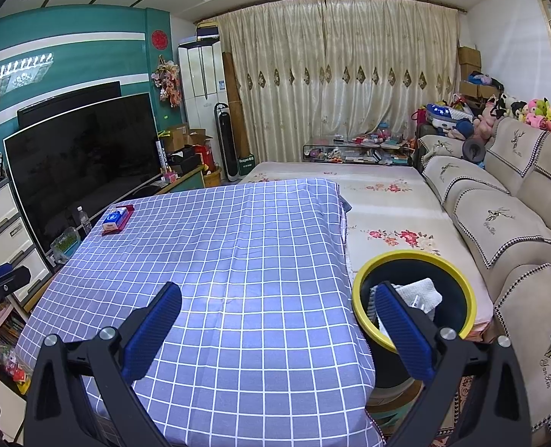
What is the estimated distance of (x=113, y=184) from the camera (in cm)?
154.9

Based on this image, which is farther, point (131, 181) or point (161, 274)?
point (131, 181)

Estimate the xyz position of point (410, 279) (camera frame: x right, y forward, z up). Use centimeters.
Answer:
(27.2, 40.8, -11.5)

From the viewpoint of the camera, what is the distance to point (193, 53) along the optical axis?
78.70 inches

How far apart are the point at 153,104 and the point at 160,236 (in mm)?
2251

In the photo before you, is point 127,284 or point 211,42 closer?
point 127,284

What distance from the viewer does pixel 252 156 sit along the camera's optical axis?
2880mm

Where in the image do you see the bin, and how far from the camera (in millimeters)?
(466, 286), 301 millimeters

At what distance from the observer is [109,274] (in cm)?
36.6

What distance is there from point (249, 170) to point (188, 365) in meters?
2.72

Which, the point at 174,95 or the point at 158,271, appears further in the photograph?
the point at 174,95

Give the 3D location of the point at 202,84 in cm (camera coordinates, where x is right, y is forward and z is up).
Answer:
(-83.3, 221.5, 157.7)

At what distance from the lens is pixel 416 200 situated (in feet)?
5.05

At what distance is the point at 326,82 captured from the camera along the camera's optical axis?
2365 mm

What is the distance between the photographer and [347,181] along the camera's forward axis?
1950 millimetres

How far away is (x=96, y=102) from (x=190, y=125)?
4.134 ft

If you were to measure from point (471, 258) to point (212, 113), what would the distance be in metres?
2.72

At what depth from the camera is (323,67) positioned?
2266mm
